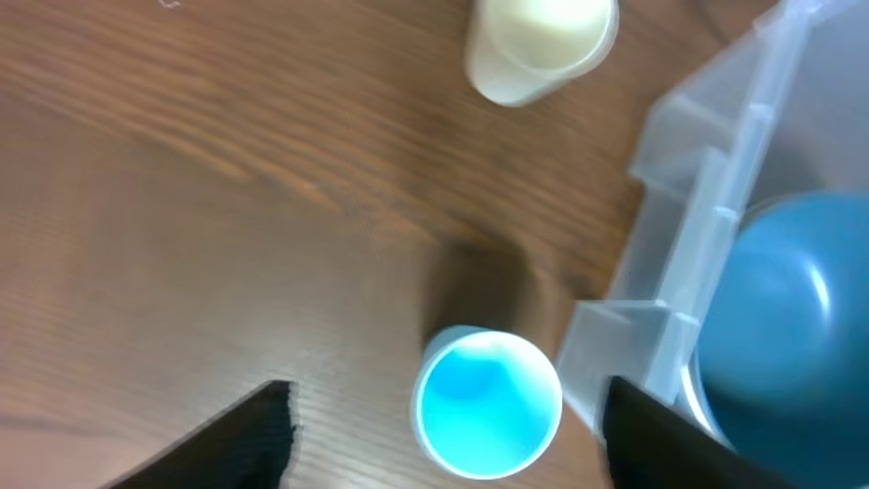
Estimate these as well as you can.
(1) how far ahead along the gripper direction is the cup near (486, 391)
I need it in centimeters. No need to be exact. Don't use digits.
Solution: Sixteen centimetres
(2) How much left-right adjustment before the fingers are lined up with the cup near (486, 391), in centimeters? No need to be exact. Don't use digits.
Solution: Four centimetres right
